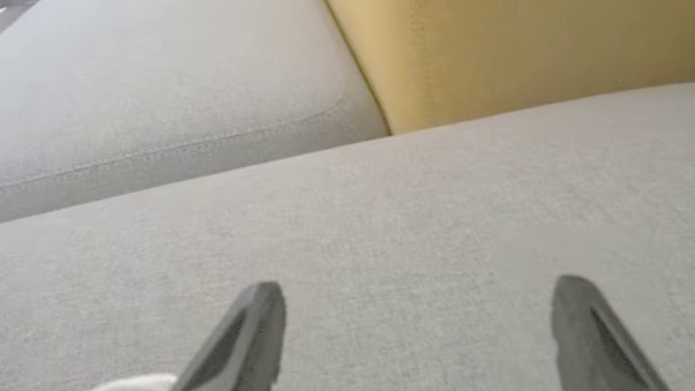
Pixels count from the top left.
1. Depth check: is pixel (620, 14) in front of pixel (101, 254) from the camera's point of view?
no
2. What's the camera depth reading for pixel (641, 111)?
Maybe 44.8 cm.
3. Checking: how far is pixel (169, 6) from my camera right now?
It's roughly 102.9 cm from the lens.
4. Tell me: pixel (382, 224) or pixel (414, 12), which is nearer the camera?
Pixel (382, 224) is the nearer one.
5. How far off is pixel (89, 112) from whoever took this picture?
69.2 cm.
